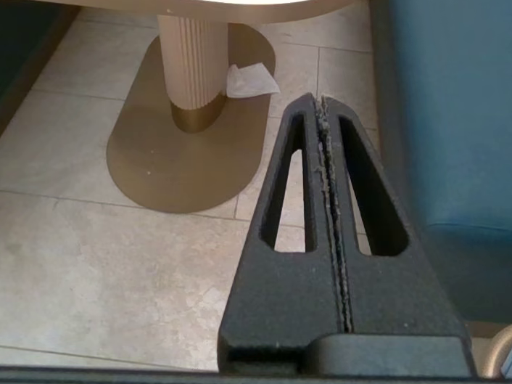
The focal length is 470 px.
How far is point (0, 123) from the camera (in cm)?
109.3
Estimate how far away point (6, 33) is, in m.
1.05
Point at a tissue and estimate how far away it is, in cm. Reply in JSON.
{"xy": [249, 82], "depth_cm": 129.5}
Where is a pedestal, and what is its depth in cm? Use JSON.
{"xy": [193, 73], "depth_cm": 104.5}
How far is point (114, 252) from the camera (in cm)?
97.7
